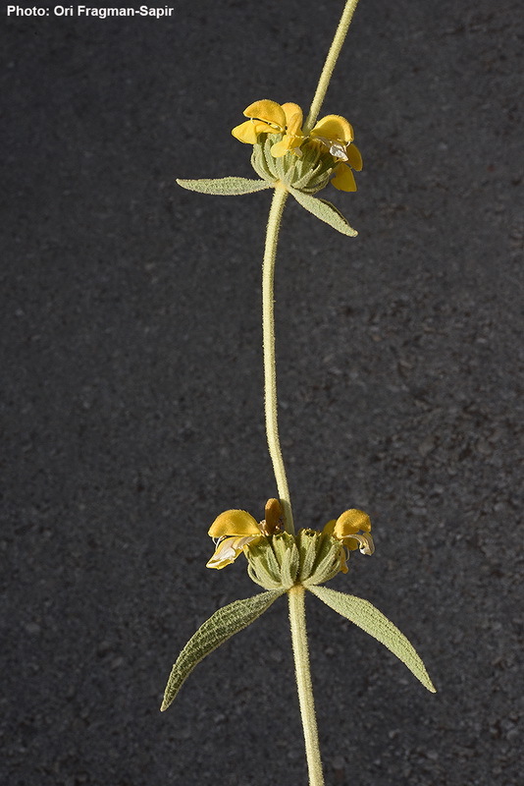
(1) Compute the real length of the lower flower cluster seen at (289,548).
Solution: 49 millimetres
(2) What length does the lance-shaped leaf seen at (376,629) have?
Solution: 47 millimetres
(3) Give the true size of the yellow flower cluster seen at (253,533) along its longest axis.
Solution: 51 millimetres
(4) In this picture, how far from the camera is the yellow flower cluster seen at (253,533)?
Solution: 438 millimetres
